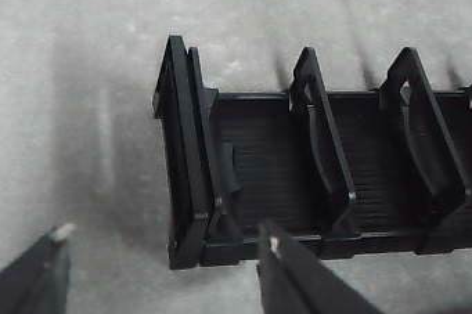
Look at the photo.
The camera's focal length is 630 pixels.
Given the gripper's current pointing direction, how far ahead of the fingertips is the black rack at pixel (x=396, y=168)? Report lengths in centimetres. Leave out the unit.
27.6
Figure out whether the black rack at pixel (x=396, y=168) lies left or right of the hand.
right
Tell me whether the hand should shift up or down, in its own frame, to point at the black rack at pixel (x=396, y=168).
down
